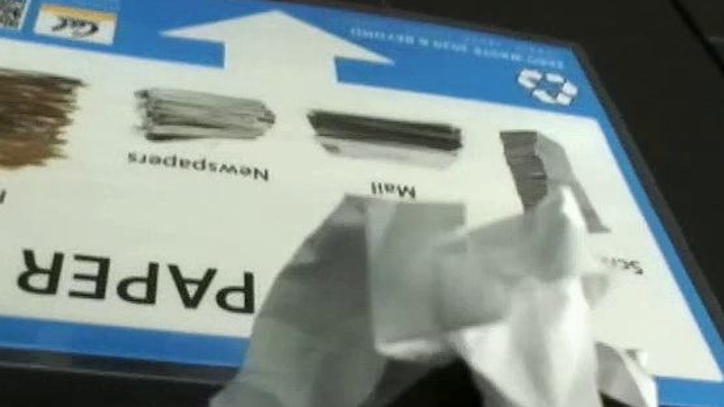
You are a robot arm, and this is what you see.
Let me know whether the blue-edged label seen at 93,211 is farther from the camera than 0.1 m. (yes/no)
Yes

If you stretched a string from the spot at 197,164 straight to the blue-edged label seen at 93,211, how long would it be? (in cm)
roughly 4.4 cm

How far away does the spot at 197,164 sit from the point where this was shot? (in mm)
Maybe 322 mm.

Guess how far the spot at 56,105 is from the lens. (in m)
About 0.330 m from the camera.

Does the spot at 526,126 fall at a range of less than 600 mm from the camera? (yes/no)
Yes

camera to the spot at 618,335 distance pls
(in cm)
Roughly 30.3 cm from the viewpoint.

